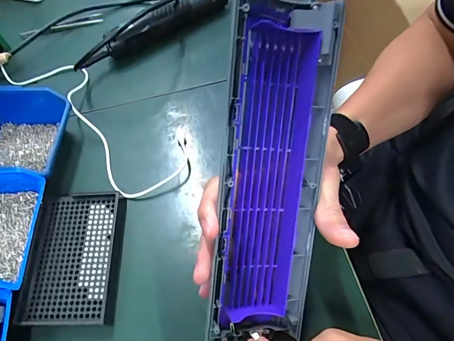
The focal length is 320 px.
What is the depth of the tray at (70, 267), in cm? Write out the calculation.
Edges: (71, 194), (71, 325)
Real size ≈ 13.5 cm
Size in pixels = 325 − 194 = 131 px
Distance = focal length × real size / size in pixels = 320 × 13.5 / 131 = 33.0 cm
